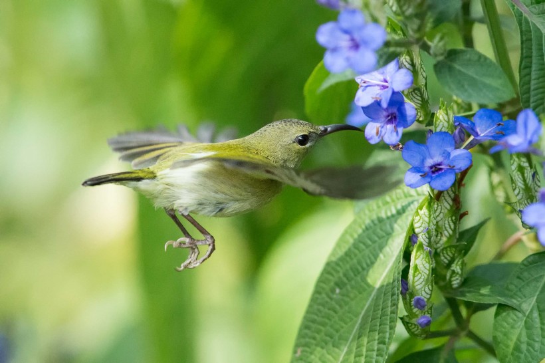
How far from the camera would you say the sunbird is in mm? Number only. 335
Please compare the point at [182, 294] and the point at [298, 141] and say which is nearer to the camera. point at [298, 141]
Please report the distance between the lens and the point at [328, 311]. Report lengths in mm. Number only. 306
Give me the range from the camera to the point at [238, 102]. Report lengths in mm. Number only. 450
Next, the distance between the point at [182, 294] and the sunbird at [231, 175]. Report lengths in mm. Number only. 121
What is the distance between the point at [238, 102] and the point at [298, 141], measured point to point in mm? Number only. 110
